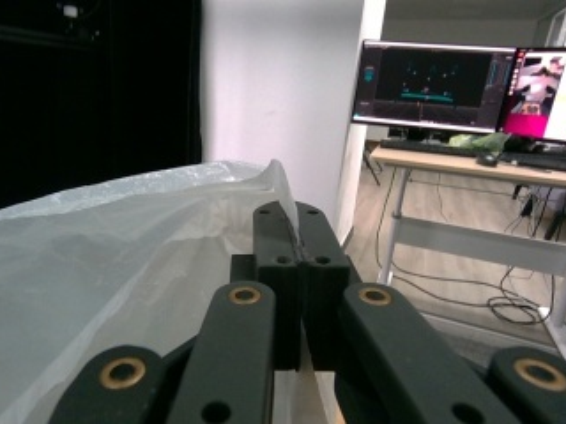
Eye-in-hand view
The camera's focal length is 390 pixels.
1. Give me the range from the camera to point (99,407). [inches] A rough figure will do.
2
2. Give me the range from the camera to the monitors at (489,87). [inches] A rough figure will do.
65
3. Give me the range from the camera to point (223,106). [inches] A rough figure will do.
73
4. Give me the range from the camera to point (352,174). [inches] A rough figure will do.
85
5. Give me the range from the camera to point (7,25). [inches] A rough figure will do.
41
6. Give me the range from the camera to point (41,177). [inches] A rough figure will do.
50
